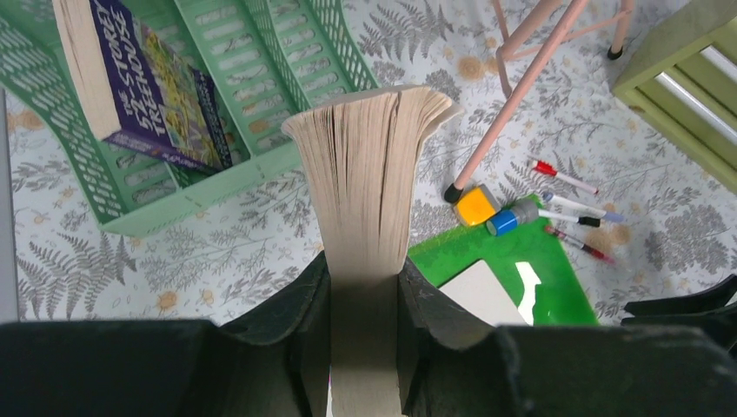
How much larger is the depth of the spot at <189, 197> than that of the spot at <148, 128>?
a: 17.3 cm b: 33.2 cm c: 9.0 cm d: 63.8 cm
c
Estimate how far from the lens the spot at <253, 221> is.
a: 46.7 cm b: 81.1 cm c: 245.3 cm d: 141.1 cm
a
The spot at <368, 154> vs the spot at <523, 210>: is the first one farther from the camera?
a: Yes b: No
b
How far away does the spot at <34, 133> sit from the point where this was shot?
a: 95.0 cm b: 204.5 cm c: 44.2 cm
c
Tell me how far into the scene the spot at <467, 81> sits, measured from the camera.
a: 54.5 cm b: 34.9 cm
a
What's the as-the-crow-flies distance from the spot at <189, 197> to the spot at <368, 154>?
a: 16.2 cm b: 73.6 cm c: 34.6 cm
c
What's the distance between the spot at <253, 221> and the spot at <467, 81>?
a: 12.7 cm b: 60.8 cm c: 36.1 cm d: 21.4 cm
c
